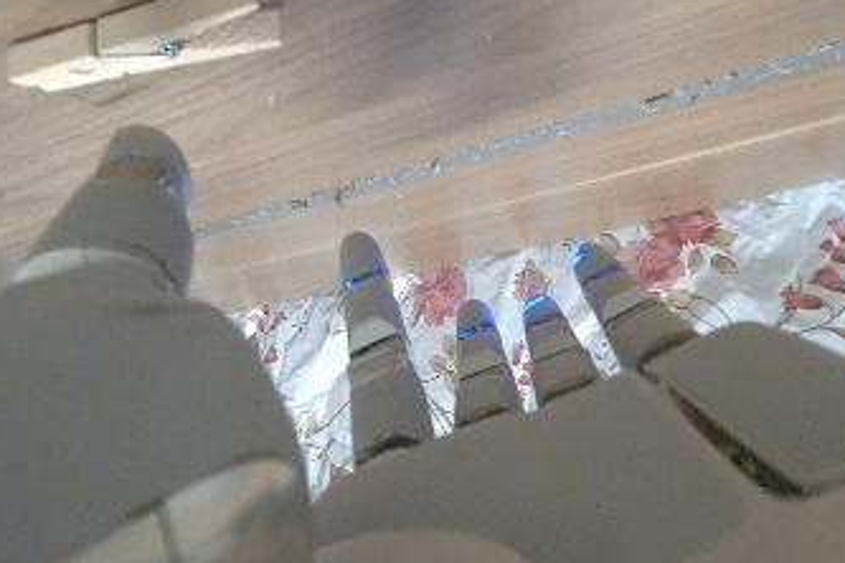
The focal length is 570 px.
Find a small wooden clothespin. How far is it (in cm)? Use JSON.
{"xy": [201, 26], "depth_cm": 15.9}
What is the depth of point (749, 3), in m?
0.195
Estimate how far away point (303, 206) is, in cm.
32.7
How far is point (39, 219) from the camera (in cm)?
28.8
